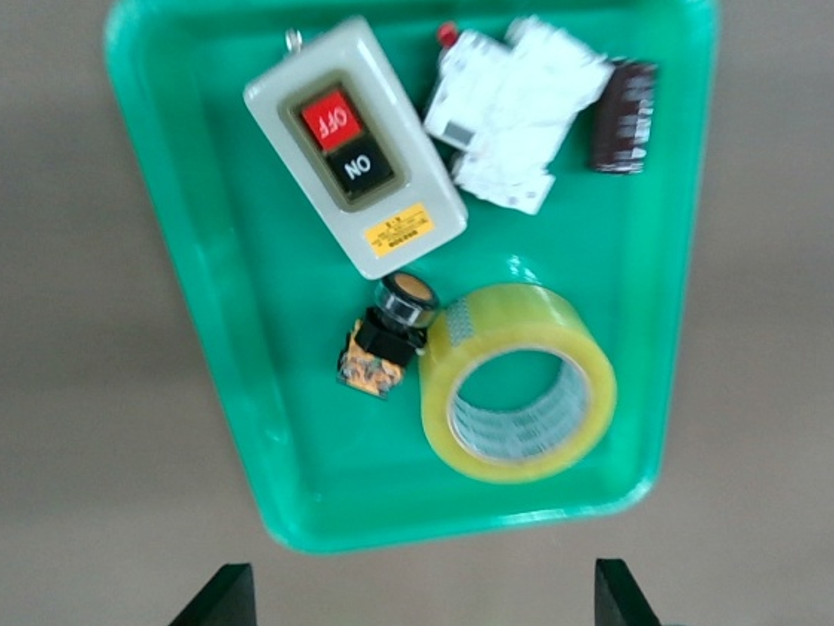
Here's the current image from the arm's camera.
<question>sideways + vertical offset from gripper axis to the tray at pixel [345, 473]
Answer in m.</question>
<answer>The in-plane displacement from the gripper axis to the tray at pixel [345, 473] amounts to 0.07 m to the left and 0.04 m down.</answer>
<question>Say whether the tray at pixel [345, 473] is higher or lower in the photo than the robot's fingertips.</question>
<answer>In the photo, the tray at pixel [345, 473] appears higher than the robot's fingertips.</answer>
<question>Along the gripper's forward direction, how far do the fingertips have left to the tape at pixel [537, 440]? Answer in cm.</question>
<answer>19 cm more.</answer>
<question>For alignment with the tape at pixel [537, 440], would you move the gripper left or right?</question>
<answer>That's right.</answer>
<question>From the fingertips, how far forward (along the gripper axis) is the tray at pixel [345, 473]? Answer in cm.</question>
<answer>23 cm in the pointing direction.</answer>
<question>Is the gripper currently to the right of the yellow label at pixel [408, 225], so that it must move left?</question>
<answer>Yes</answer>
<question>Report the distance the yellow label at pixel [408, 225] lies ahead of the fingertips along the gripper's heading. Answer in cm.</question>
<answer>11 cm ahead.</answer>
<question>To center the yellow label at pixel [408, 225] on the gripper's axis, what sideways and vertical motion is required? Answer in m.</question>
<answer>Go 0.02 m to the left and 0.11 m up.</answer>
